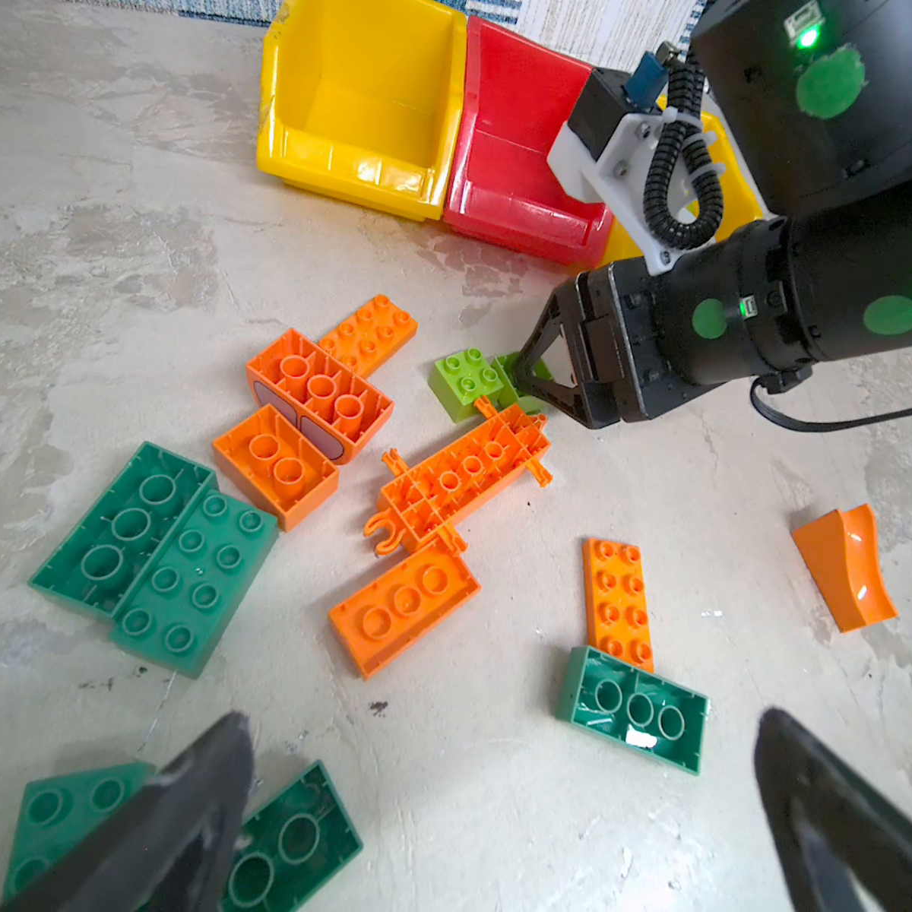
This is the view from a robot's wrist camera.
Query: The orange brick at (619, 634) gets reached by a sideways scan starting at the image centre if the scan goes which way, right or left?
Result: Right.
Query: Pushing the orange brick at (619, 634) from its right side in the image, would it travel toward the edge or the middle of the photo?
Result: The middle.
